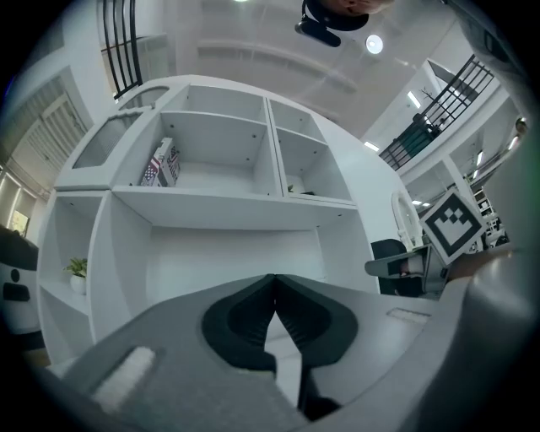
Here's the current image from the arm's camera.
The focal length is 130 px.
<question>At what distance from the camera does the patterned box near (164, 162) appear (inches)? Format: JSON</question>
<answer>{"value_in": 12.8}</answer>
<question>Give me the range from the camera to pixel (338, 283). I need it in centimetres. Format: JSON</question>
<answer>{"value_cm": 43.3}</answer>
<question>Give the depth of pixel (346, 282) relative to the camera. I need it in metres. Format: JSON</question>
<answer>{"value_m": 0.401}</answer>
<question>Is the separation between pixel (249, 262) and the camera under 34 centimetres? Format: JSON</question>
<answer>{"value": false}</answer>
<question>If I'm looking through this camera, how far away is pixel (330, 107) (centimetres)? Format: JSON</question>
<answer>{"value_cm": 324.1}</answer>
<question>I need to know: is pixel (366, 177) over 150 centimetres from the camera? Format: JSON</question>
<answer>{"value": false}</answer>
